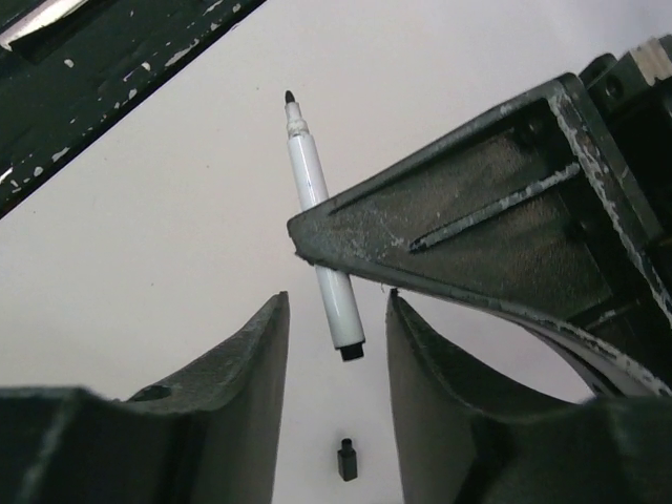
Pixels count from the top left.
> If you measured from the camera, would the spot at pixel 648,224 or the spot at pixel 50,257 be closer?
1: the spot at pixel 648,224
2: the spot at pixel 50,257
1
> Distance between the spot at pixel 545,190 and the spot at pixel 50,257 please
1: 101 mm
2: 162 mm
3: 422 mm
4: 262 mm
4
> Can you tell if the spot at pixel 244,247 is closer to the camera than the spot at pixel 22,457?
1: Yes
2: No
2
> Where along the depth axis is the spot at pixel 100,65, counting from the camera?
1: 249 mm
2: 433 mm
1
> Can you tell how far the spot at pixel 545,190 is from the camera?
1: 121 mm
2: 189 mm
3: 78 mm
1
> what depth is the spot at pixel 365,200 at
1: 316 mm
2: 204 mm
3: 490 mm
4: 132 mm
4
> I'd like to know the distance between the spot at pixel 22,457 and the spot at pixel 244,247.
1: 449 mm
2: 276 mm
2
